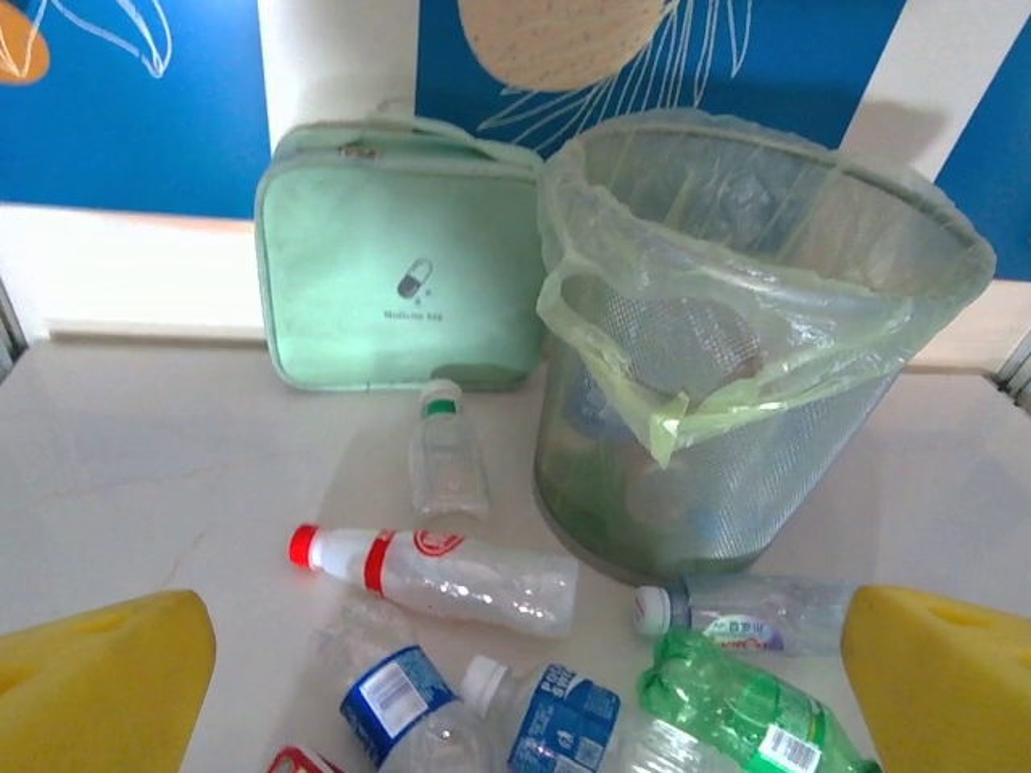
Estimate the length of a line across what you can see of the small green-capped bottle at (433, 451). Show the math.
Physical size ≈ 5.4 cm
Endpoints: (409, 454), (477, 448)
Apparent size = √((477 − 409)² + (454 − 448)²) = 68 px
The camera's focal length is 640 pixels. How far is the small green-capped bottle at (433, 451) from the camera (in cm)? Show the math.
Depth = focal length × physical size ÷ apparent size = 640 × 5.4 ÷ 68 = 50.8 cm
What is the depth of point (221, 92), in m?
0.521
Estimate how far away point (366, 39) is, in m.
0.511
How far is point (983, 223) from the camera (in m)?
0.699
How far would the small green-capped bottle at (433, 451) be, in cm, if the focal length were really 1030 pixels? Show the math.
Depth = focal length × physical size ÷ apparent size = 1030 × 5.4 ÷ 68 = 81.8 cm
